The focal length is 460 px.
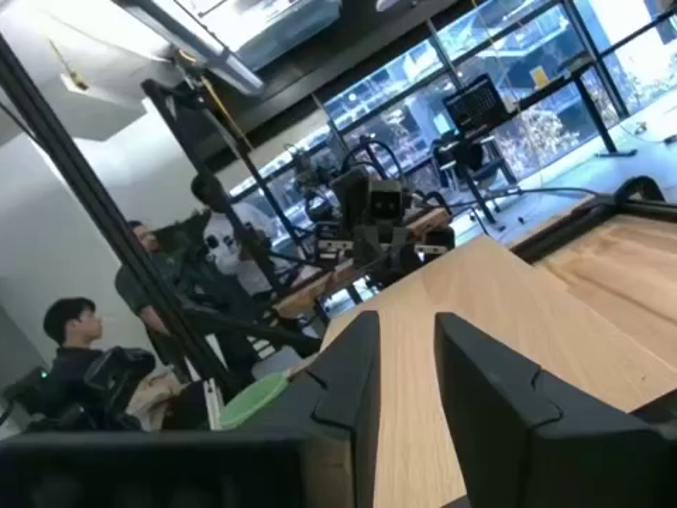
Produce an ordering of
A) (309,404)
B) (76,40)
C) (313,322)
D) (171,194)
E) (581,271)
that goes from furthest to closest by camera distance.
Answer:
(171,194), (76,40), (313,322), (581,271), (309,404)

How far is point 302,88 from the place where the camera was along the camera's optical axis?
4.195 m

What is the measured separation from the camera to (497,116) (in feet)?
13.528

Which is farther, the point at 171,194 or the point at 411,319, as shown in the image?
the point at 171,194

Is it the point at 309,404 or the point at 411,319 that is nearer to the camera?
the point at 309,404

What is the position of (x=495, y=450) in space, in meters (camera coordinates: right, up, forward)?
(0.025, -0.032, 0.072)

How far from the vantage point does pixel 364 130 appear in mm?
4257

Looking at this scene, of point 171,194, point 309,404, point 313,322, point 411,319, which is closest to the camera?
point 309,404

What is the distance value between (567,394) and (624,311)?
48.8 cm

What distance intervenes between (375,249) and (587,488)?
1.682 feet

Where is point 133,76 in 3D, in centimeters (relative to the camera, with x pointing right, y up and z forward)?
(-162.4, 140.8, 377.4)

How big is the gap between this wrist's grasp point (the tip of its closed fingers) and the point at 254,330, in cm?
72.4

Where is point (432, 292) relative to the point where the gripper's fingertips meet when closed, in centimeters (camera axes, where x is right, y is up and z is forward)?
(6.8, -1.8, 31.6)

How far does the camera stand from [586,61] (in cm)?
394.9

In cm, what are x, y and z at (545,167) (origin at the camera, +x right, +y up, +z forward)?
(195.0, 81.9, 419.5)

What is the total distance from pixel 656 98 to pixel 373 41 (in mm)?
2631

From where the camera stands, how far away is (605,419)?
59mm

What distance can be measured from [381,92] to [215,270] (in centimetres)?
272.0

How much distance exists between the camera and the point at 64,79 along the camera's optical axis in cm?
336.9

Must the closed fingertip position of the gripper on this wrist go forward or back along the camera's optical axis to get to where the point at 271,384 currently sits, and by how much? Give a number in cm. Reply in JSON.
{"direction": "forward", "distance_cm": 43.1}

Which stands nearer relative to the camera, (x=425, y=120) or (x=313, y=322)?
(x=313, y=322)

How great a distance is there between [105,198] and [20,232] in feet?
12.900

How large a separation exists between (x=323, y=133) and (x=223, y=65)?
3.397ft

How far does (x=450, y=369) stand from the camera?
0.306 feet

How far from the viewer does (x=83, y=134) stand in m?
3.912

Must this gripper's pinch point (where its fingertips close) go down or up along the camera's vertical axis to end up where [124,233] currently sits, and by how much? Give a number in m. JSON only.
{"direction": "up", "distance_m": 0.052}

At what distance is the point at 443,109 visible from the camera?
4154 mm
